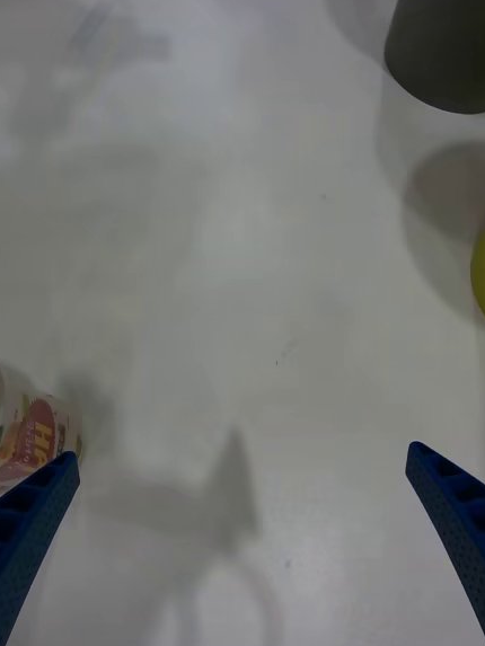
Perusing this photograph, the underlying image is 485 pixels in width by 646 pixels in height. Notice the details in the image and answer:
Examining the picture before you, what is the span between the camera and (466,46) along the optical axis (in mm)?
417

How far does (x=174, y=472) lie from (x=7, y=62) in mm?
429

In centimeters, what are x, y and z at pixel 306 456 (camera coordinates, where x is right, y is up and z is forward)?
(4.7, -9.9, 32.7)

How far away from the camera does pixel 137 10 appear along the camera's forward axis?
1.618 feet

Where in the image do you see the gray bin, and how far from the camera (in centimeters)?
[453,38], 41.7 centimeters

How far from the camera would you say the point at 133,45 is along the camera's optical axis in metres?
0.472

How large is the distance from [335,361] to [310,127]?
0.807ft

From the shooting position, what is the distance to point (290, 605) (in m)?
0.289

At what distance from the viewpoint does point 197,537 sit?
0.299m

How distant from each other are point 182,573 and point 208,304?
198mm

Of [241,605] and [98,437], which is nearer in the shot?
[241,605]

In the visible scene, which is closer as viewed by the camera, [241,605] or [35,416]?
[35,416]

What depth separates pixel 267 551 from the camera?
0.986 feet

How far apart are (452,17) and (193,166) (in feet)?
0.886

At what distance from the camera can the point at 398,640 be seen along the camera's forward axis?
0.941ft

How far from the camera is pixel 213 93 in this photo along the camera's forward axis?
1.501 feet

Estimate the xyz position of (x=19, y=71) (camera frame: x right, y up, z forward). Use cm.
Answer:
(-22.0, 24.9, 43.8)

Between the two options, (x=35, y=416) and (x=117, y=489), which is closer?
(x=35, y=416)
